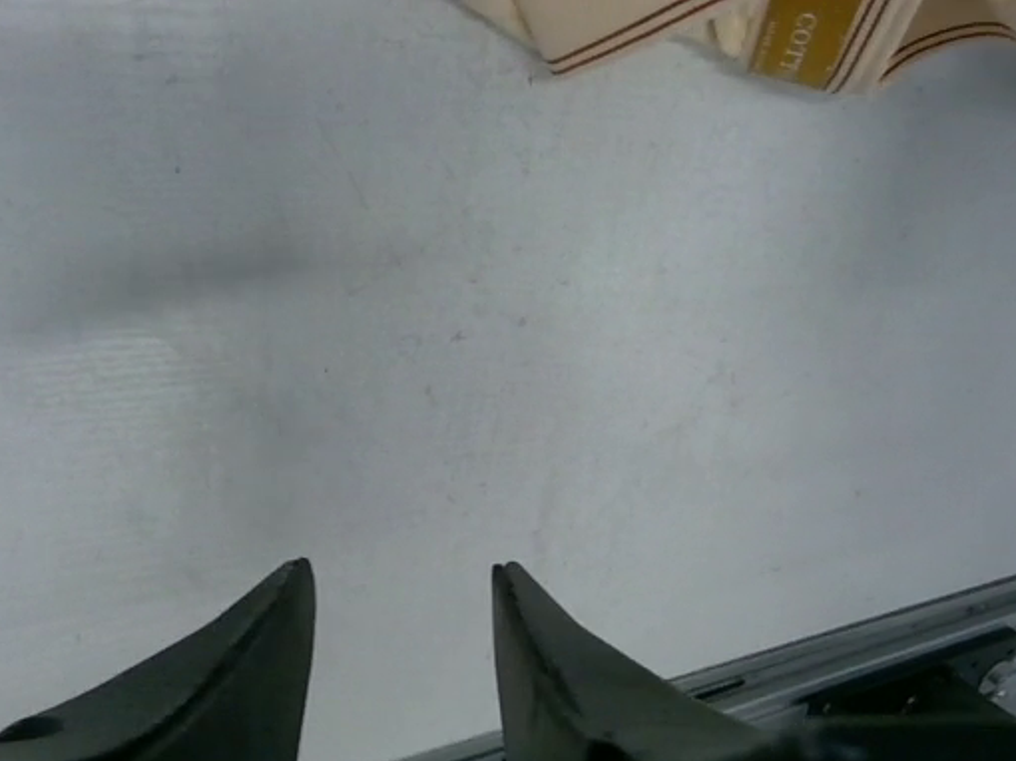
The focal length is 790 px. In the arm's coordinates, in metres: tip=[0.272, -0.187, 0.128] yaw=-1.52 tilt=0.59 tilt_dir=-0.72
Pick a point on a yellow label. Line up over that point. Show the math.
Yellow label: at (801, 46)
Spot straight below the gripper: (264, 388)
Error right in the image: about 0.161 m
Error up in the image: about 0.095 m
Image right, in the arm's axes = (cos(yaw), sin(yaw)) = (cos(-1.52), sin(-1.52)) = (0.051, -0.999)
Image up, in the arm's axes = (-sin(yaw), cos(yaw)) = (0.999, 0.051)
Move = error right * image right + error up * image up = 0.161 * (0.051, -0.999) + 0.095 * (0.999, 0.051) = (0.103, -0.156) m
Target = tip + move = (0.272, -0.187) + (0.103, -0.156) = (0.375, -0.343) m
Distance to move = sqrt(0.103^2 + (-0.156)^2) = 0.187 m
Lined up to begin with (within 0.02 m)? 0.187 >= 0.02, so no
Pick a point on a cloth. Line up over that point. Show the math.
Cloth: at (841, 46)
Spot straight below the gripper: (264, 388)
Error right in the image: about 0.168 m
Error up in the image: about 0.095 m
Image right, in the arm's axes = (cos(yaw), sin(yaw)) = (cos(-1.52), sin(-1.52)) = (0.051, -0.999)
Image up, in the arm's axes = (-sin(yaw), cos(yaw)) = (0.999, 0.051)
Move = error right * image right + error up * image up = 0.168 * (0.051, -0.999) + 0.095 * (0.999, 0.051) = (0.103, -0.163) m
Target = tip + move = (0.272, -0.187) + (0.103, -0.163) = (0.375, -0.350) m
Distance to move = sqrt(0.103^2 + (-0.163)^2) = 0.193 m
Lined up to begin with (within 0.02 m)? 0.193 >= 0.02, so no
